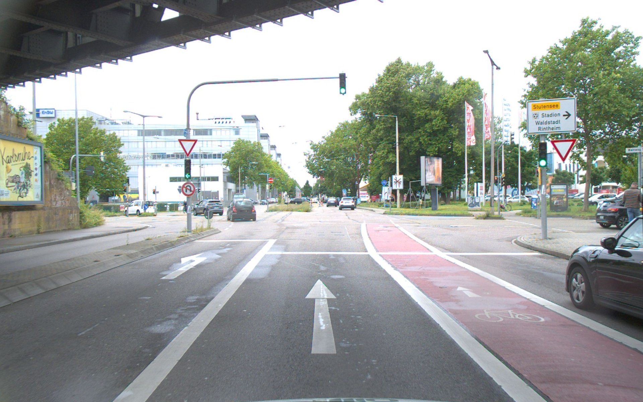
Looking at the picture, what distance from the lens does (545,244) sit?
1667 cm

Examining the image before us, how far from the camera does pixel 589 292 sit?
25.3ft

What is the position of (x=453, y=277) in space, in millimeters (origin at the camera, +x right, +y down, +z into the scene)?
(2535, 1525, 10835)

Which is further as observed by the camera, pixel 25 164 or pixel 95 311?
pixel 25 164

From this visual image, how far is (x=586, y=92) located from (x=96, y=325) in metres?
42.3

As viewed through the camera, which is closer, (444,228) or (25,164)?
(25,164)

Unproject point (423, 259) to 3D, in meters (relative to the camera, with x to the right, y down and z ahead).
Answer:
(2.50, 1.53, 13.97)

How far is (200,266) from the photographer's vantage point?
13.0m

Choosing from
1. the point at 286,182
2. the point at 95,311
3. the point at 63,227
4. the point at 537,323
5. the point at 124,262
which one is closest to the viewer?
the point at 537,323

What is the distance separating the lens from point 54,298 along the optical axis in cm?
865

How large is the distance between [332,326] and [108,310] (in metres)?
3.32

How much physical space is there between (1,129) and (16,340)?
19.9 m

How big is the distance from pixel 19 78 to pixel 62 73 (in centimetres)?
196

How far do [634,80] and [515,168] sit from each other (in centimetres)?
3382

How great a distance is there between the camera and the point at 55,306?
26.7 feet

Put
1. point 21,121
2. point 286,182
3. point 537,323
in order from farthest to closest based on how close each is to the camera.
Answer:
point 286,182 → point 21,121 → point 537,323

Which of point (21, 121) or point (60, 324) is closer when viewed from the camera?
point (60, 324)

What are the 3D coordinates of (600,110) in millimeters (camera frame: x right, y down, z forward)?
(18789, -5691, 37158)

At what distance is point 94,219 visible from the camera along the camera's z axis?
107 ft

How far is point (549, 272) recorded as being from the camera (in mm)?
11554

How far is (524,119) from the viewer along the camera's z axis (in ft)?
59.0

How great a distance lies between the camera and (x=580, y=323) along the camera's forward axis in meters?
6.99

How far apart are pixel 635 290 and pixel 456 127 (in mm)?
73105
